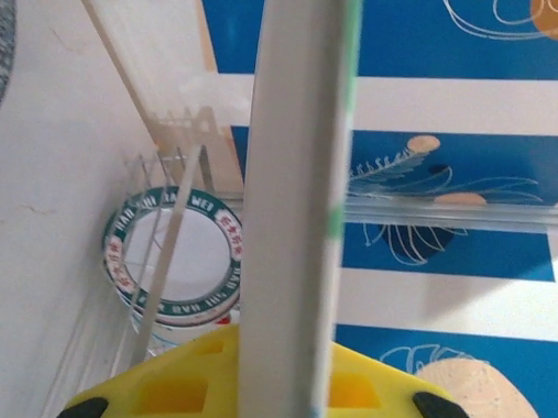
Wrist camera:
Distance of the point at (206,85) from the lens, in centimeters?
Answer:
Roughly 59.1 cm.
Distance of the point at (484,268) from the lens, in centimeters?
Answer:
Roughly 88.7 cm.
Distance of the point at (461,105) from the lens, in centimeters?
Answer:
Roughly 60.2 cm.
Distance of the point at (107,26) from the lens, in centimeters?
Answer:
Roughly 49.3 cm.
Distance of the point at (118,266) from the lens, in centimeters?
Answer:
Roughly 49.3 cm.
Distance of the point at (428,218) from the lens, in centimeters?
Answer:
Roughly 91.0 cm.
